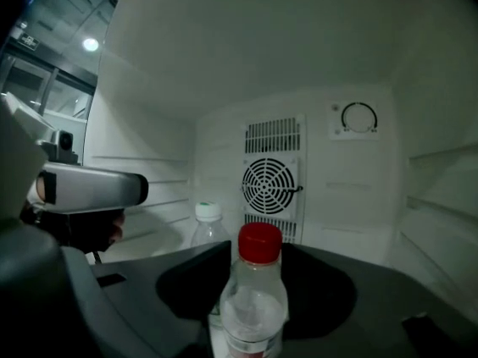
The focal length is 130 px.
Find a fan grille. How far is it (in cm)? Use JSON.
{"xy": [271, 184], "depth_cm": 17.2}
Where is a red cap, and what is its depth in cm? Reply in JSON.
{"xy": [260, 244], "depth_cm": 7.4}
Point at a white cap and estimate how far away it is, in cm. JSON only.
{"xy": [208, 211], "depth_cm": 13.7}
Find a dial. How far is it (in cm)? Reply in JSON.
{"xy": [359, 117], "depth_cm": 12.4}
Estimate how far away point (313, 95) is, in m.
0.145
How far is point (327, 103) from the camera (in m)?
0.141
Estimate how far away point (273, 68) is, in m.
0.112
